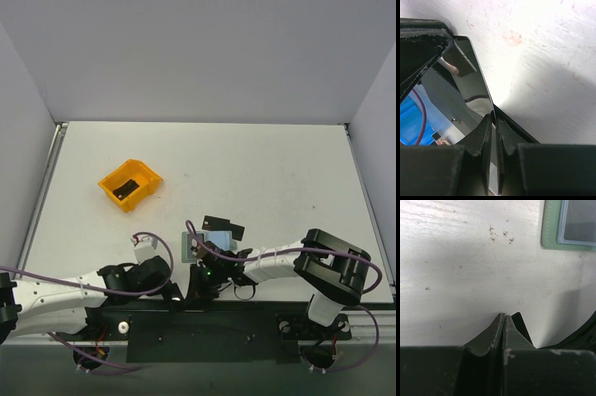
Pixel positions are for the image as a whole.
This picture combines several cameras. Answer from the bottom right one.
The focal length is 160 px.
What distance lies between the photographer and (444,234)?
0.11 meters

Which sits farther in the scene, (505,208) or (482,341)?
(505,208)

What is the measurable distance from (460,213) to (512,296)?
7.8 cm

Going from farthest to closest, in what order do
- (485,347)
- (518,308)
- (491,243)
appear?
(518,308)
(491,243)
(485,347)

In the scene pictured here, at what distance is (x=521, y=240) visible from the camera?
0.14 m

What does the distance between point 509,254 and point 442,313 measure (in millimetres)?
73

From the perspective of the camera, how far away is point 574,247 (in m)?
0.15

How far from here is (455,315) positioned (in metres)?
0.14

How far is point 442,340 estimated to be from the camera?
0.14 metres

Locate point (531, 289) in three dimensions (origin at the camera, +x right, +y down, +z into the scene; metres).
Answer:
(0.033, -0.008, 0.154)

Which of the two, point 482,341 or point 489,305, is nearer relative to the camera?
point 482,341

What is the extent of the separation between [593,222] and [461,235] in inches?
4.72

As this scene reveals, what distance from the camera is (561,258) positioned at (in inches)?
6.09

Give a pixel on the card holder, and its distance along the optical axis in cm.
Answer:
[550,228], 13.6 cm

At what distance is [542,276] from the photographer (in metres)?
0.15

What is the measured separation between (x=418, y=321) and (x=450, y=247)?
0.06 meters

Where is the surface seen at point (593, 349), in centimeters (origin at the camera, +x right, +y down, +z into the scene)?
(8.2, 4.4, 13.0)

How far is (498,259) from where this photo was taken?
0.13 meters
